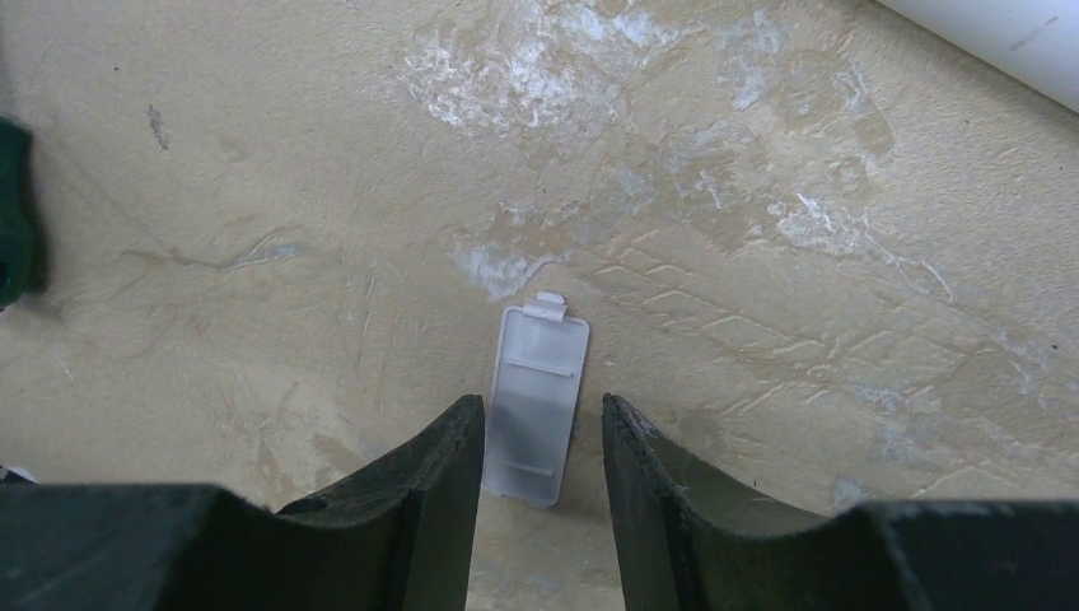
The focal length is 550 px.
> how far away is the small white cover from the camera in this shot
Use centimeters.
About 15.1 cm from the camera.
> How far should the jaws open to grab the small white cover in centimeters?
That'd be about 2.4 cm.
